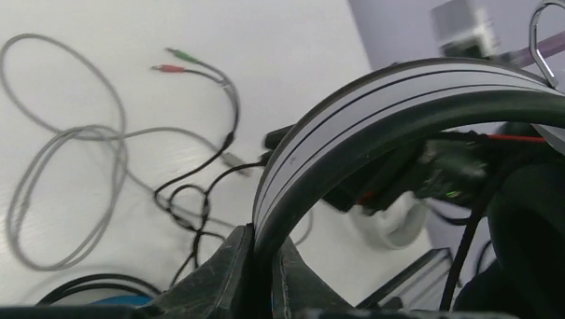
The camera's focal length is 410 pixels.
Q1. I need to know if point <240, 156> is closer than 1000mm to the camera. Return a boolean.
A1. true

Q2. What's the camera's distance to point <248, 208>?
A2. 58.3cm

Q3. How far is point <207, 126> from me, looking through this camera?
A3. 57.6cm

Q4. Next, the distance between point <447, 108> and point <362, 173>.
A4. 20.2cm

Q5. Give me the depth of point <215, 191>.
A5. 55.7cm

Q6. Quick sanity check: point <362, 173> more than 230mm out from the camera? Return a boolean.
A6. true

